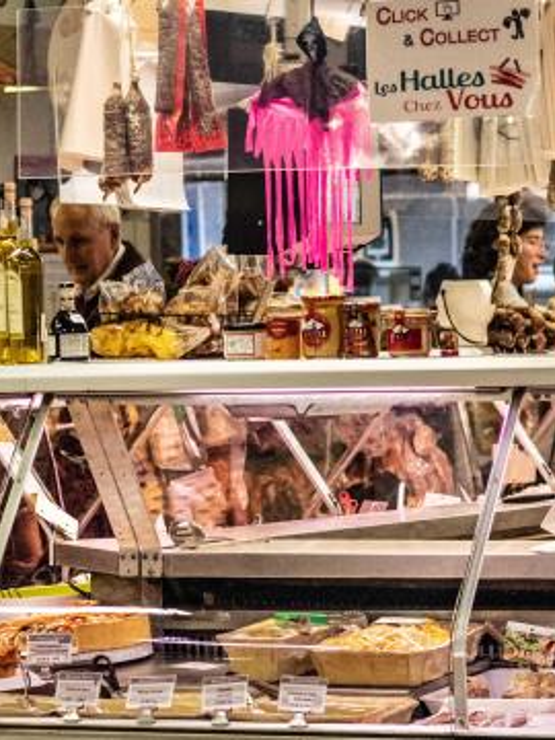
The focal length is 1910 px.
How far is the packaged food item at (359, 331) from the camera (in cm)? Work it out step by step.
Edge pixels: (360, 297), (360, 358)
True span ~ 14.9 cm
Span in the image = 358 - 297 = 61 px
Distance from the camera = focal length * true span / span in the image = 1910 * 14.9 / 61 = 466.5 cm
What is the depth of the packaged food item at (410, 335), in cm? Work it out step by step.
Edge pixels: (407, 308), (407, 357)
True span ~ 12.2 cm
Span in the image = 357 - 308 = 49 px
Distance from the camera = focal length * true span / span in the image = 1910 * 12.2 / 49 = 475.6 cm
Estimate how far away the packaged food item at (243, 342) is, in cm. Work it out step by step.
Edge pixels: (222, 342), (264, 342)
True span ~ 10.7 cm
Span in the image = 264 - 222 = 42 px
Distance from the camera = focal length * true span / span in the image = 1910 * 10.7 / 42 = 486.6 cm
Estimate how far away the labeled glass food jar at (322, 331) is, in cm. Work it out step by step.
Edge pixels: (321, 296), (320, 358)
True span ~ 15.4 cm
Span in the image = sqrt((321 - 320)**2 + (358 - 296)**2) = 62 px
Distance from the camera = focal length * true span / span in the image = 1910 * 15.4 / 62 = 474.4 cm
